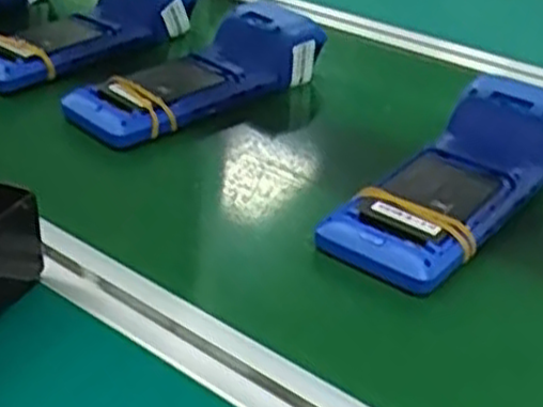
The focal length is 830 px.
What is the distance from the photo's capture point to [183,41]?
82.4 centimetres

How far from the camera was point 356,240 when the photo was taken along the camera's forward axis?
49.4 centimetres

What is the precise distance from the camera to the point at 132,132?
61.0 centimetres

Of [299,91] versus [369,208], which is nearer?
[369,208]

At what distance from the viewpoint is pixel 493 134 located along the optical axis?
582 mm

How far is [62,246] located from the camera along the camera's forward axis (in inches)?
18.97

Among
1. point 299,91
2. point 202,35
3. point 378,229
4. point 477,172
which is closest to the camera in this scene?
point 378,229

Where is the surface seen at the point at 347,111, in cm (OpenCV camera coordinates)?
(7.1, -8.5, 77.8)

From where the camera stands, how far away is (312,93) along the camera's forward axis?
0.740m

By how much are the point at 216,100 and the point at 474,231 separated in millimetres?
248

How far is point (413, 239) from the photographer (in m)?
0.499

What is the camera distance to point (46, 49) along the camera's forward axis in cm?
71.4

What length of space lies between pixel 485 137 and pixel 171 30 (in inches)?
13.57

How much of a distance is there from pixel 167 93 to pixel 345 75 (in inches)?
7.18

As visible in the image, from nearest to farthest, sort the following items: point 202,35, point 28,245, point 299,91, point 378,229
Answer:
point 28,245, point 378,229, point 299,91, point 202,35

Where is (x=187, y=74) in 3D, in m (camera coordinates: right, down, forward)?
(-0.069, -0.106, 0.680)

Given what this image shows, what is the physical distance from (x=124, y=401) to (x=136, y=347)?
27mm

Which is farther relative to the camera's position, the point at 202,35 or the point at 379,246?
the point at 202,35

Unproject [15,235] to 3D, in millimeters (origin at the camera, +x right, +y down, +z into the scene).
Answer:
(-138, 17, 444)

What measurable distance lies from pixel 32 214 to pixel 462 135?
31.0cm

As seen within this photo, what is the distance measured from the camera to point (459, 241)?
0.496 m

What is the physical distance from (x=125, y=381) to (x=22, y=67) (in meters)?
0.375
